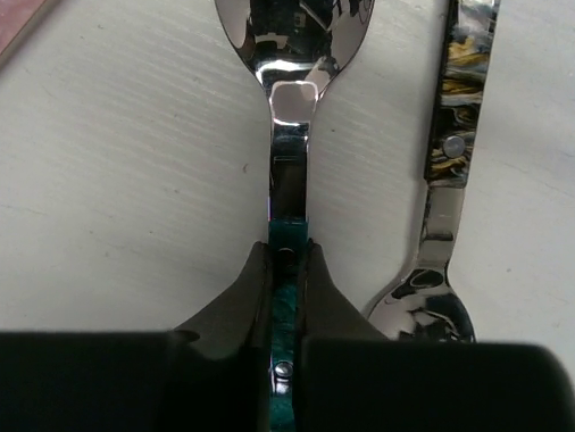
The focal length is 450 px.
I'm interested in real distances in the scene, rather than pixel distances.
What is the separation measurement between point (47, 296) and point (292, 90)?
0.378ft

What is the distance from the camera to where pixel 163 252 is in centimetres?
15.3

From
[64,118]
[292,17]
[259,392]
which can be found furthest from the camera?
[64,118]

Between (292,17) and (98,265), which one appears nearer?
(292,17)

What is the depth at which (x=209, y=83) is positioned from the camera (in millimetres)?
130

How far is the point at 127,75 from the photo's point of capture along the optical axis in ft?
0.43

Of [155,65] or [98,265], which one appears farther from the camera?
[98,265]

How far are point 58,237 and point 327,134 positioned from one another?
0.316 ft

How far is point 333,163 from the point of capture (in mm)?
138

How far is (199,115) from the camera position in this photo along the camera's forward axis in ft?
0.44

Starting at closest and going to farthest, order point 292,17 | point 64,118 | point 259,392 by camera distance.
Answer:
point 259,392 < point 292,17 < point 64,118

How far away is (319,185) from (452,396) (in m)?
0.11

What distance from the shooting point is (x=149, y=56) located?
0.420ft

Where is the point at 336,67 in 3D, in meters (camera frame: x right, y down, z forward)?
(0.013, -0.040, 0.118)

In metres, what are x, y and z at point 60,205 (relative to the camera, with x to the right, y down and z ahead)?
(-0.074, -0.004, 0.148)

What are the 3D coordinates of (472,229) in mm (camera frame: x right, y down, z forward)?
(61, 4, 144)

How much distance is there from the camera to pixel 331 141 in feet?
0.44

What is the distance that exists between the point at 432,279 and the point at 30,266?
5.43 inches

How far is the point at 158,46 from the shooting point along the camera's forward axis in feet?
0.42

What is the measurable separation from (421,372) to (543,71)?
0.12m

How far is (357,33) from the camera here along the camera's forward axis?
0.378ft

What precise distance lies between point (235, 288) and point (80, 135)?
0.244 feet

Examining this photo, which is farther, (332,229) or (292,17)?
(332,229)
